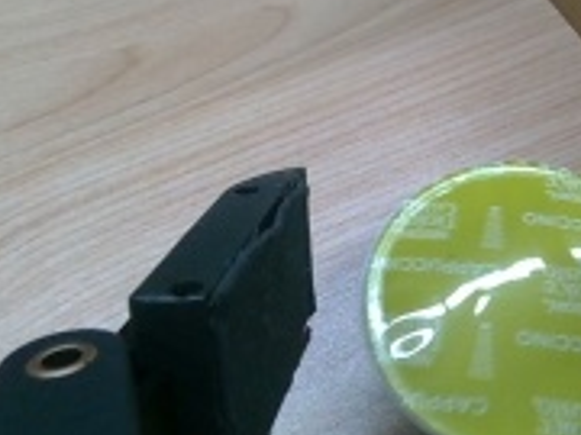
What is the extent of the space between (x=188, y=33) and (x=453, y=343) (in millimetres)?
129

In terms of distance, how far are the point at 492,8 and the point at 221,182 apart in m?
0.092

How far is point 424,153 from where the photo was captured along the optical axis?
0.171 m

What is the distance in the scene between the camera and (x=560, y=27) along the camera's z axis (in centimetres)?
18.7

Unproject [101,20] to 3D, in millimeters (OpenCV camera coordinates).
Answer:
(-51, -55, 207)

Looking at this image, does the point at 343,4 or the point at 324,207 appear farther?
the point at 343,4

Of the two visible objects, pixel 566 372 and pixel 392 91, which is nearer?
pixel 566 372

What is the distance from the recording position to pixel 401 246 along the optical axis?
0.384 ft

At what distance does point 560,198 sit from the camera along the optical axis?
11.6 cm

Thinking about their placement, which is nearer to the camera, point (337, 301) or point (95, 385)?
point (95, 385)

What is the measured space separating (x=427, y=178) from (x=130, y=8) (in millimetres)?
100

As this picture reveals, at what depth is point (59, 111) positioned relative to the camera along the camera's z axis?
0.627ft

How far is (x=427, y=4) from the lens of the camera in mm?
197

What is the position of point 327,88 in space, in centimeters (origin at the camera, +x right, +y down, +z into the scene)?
(1.0, -3.4, 18.5)

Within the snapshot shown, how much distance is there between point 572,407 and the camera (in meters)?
0.098

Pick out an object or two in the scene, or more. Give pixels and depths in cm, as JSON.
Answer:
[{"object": "green capsule", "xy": [527, 333], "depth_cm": 10.4}]

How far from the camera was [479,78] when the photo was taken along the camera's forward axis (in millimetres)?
181

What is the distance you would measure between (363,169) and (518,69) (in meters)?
0.053
